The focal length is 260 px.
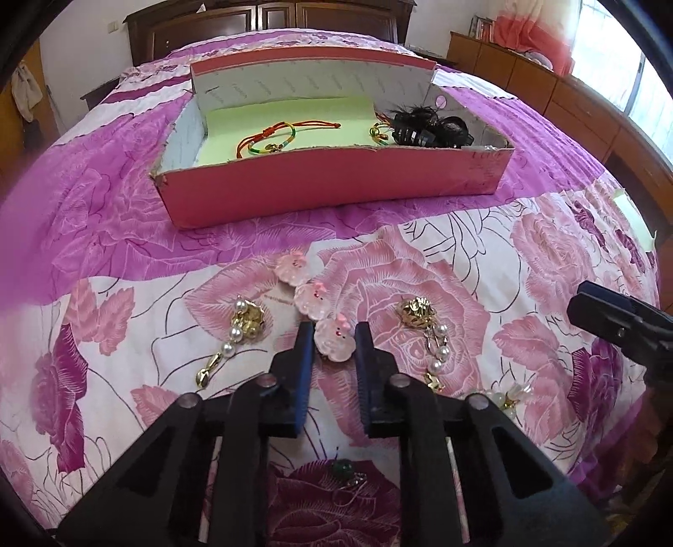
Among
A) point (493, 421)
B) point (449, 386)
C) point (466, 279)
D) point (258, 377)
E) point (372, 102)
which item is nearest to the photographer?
point (493, 421)

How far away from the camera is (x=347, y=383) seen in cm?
10.7

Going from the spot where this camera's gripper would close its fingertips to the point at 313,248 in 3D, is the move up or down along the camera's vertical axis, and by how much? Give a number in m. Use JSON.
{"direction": "up", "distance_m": 0.047}

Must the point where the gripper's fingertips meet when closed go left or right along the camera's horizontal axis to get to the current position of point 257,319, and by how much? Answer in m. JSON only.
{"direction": "left", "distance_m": 0.036}

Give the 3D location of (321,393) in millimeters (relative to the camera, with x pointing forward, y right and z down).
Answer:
(104, -5, 54)

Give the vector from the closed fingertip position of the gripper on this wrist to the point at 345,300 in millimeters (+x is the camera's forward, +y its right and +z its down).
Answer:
(1, 7, -18)

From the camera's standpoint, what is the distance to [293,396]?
0.243 feet

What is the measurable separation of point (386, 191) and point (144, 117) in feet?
1.30

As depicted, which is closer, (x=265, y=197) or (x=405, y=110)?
(x=265, y=197)

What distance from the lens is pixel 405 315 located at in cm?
13.0

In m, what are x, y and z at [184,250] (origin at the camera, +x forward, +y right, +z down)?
(0.140, -0.091, -0.011)

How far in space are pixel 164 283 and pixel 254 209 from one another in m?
0.07

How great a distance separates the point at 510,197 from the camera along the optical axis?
20.0 cm

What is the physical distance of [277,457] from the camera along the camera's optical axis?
0.278ft

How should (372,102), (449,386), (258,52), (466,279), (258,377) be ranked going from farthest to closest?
(372,102), (258,52), (466,279), (449,386), (258,377)

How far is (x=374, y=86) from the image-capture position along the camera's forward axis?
0.24 meters

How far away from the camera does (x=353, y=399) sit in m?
0.10

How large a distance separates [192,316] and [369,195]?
0.431 feet

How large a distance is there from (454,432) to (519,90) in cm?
204.3

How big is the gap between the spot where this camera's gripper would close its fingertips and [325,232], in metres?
0.06

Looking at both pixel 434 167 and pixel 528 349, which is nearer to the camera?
pixel 528 349

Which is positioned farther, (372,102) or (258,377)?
(372,102)

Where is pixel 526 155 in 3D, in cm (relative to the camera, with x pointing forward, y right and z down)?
(25.7, 26.8, -15.7)

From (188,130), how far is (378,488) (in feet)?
0.92

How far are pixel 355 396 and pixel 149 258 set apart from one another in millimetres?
143

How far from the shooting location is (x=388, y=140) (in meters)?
0.23

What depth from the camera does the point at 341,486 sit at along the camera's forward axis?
79mm
